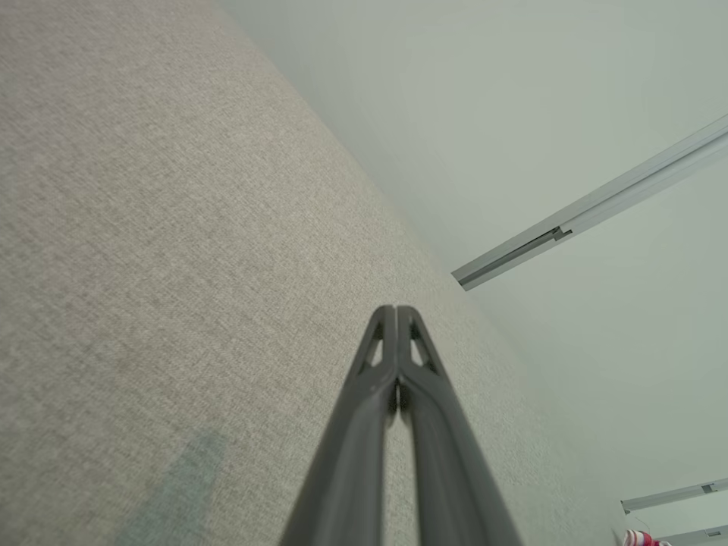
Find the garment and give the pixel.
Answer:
(641,539)

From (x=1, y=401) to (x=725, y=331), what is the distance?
1.082 m

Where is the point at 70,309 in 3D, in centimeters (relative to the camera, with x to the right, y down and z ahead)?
(-10.3, 1.3, 14.0)

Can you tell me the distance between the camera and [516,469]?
30.1cm

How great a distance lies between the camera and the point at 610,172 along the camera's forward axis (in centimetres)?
61.0

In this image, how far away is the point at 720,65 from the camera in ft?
1.600

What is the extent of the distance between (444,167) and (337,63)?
0.245 m

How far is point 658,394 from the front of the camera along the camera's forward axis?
0.837m

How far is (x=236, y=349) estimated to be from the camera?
0.577ft

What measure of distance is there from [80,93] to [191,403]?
0.157m

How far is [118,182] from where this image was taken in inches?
7.04

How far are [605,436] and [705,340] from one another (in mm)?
379

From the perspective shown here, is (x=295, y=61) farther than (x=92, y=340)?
Yes

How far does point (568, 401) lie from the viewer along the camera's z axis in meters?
0.908

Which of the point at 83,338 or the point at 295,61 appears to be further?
the point at 295,61

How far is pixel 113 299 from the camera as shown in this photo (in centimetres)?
15.1

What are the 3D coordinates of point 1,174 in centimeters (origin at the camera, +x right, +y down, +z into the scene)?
(-13.3, -3.6, 14.7)

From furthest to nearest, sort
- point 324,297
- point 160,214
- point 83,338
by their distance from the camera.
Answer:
point 324,297
point 160,214
point 83,338
